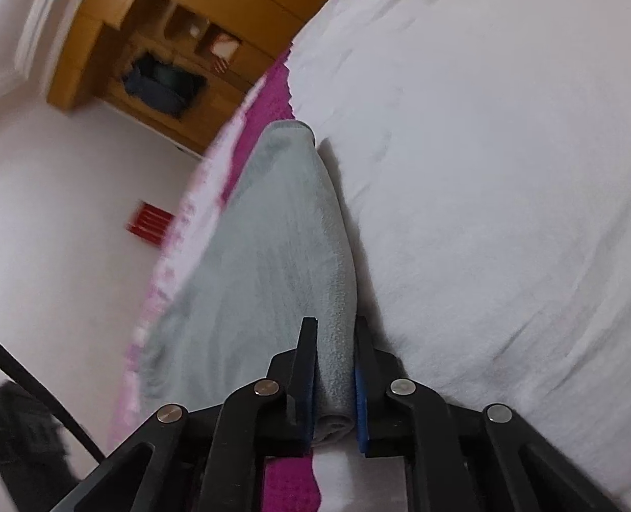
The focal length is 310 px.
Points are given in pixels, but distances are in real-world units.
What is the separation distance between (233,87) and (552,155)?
337.6 cm

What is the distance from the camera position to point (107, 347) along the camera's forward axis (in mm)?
1527

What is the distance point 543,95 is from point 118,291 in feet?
7.31

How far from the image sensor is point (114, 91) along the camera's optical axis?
8.693 ft

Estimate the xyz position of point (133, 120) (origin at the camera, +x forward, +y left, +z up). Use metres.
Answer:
(2.880, 2.086, 1.501)

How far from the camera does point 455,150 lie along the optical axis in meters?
0.11

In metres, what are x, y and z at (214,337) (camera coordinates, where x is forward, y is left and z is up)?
(0.205, 0.070, -0.056)

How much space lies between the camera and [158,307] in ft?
1.86

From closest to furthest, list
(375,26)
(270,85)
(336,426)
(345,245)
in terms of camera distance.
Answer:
1. (336,426)
2. (345,245)
3. (375,26)
4. (270,85)

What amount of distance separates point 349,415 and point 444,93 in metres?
0.14

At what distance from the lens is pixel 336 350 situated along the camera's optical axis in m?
0.10

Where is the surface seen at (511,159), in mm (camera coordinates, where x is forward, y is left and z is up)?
(86, -64, 32)

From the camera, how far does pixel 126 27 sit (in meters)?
2.02

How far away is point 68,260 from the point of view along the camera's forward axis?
5.306 ft

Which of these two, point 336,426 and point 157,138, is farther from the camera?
point 157,138

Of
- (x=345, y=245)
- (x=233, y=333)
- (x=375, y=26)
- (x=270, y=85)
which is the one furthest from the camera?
(x=270, y=85)

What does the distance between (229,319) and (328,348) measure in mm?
109

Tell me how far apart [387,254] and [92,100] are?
3.95 m

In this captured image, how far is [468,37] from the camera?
0.422 ft

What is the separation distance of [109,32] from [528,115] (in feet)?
11.34

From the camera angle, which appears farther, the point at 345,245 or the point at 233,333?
the point at 233,333

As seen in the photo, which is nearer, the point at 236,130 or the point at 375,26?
the point at 375,26

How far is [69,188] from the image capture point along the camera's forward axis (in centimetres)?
187.8
